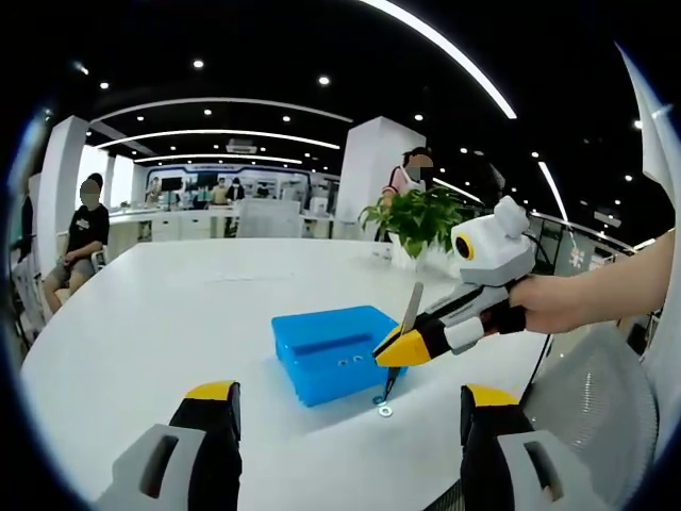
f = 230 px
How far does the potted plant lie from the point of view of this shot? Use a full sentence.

The z-distance from the camera to the potted plant is 72.5 cm.

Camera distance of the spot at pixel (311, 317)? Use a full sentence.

The range from the camera to the spot at pixel (311, 317) is 30.7 cm.

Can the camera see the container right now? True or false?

true

